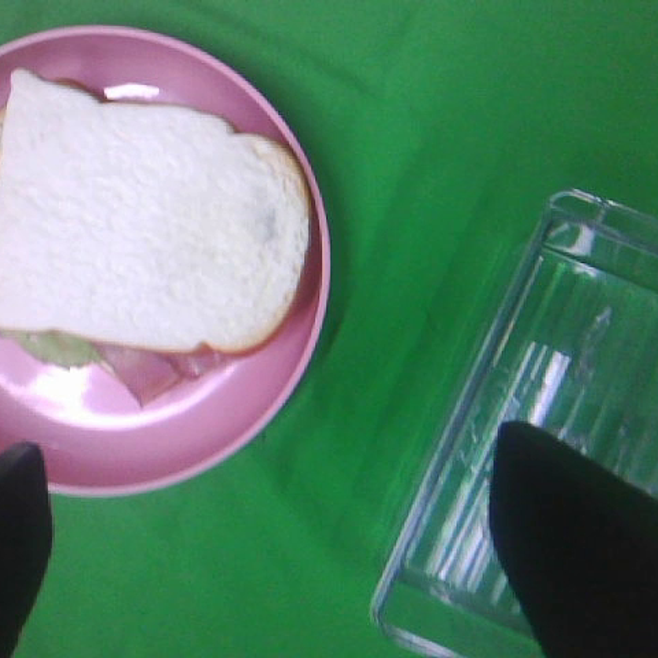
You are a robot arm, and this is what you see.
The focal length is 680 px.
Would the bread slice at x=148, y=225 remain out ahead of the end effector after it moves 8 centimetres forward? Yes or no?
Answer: yes
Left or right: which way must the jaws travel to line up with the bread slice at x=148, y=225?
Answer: left
